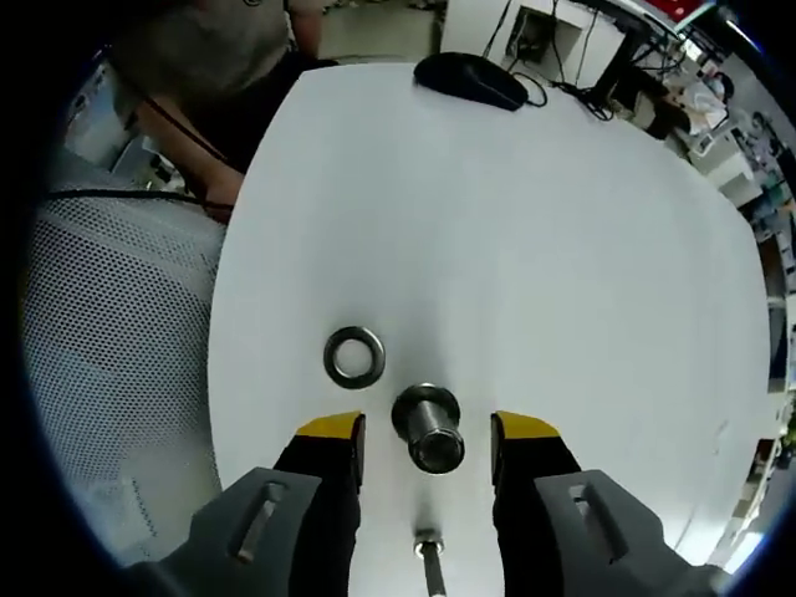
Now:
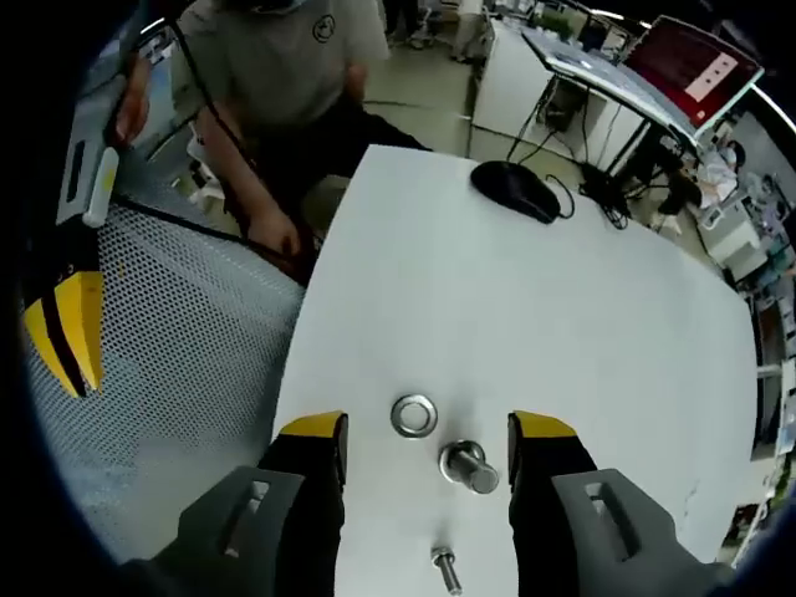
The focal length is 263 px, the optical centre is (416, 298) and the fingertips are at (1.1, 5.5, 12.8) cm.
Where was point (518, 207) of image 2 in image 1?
[475, 96]
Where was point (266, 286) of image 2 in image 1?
[188, 235]
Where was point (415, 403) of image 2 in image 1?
[354, 339]
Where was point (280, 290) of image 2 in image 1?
[199, 234]
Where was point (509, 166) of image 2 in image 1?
[463, 55]
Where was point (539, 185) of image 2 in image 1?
[501, 74]
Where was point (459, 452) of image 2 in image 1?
[418, 406]
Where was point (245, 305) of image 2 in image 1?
[169, 260]
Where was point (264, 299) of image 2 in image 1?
[186, 247]
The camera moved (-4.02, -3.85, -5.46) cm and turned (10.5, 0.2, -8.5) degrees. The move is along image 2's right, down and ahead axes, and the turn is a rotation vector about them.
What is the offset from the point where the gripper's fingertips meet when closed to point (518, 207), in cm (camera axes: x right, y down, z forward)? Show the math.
Same point in image 1: (475, 96)
Lens distortion: too large to triangulate
Depth by eye ≈ 27.3 cm
Right of the camera ≈ 11.6 cm
Down from the camera ≈ -10.4 cm
From the fingertips = (right, down, depth) - fingertips = (11.6, -10.4, 27.3) - (1.1, 5.5, 12.8) = (10.5, -15.9, 14.5) cm
Would the fingertips close on that exact spot? no
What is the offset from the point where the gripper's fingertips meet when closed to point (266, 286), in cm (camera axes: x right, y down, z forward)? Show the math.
Same point in image 1: (188, 235)
Lens distortion: too large to triangulate
Depth by eye ≈ 19.3 cm
Right of the camera ≈ -12.5 cm
Down from the camera ≈ -0.9 cm
From the fingertips = (right, down, depth) - fingertips = (-12.5, -0.9, 19.3) - (1.1, 5.5, 12.8) = (-13.6, -6.4, 6.5) cm
Would the fingertips close on that exact spot? no
